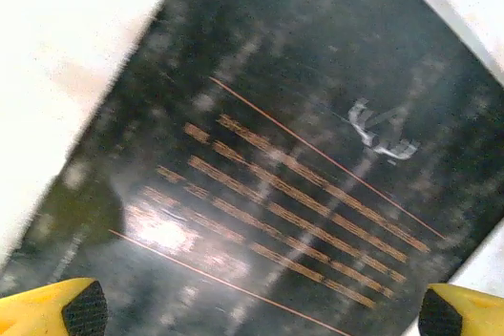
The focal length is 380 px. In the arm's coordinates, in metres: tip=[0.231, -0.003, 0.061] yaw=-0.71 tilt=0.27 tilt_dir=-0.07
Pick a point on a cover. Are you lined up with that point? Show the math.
Cover: at (274, 151)
Where the gripper would land: (240, 237)
Error right in the image ≈ 0.011 m
Error up in the image ≈ 0.029 m
Image right, in the arm's axes = (cos(yaw), sin(yaw)) = (cos(-0.71), sin(-0.71)) = (0.758, -0.652)
Image up, in the arm's axes = (-sin(yaw), cos(yaw)) = (0.652, 0.758)
Move = error right × image right + error up × image up = 0.011 × (0.758, -0.652) + 0.029 × (0.652, 0.758) = (0.027, 0.015) m
Goal = tip + move = (0.231, -0.003) + (0.027, 0.015) = (0.258, 0.012) m
Distance to move = √(0.027² + 0.015²) = 0.031 m
Lined up (within 0.02 m)? 0.031 ≥ 0.02, so no
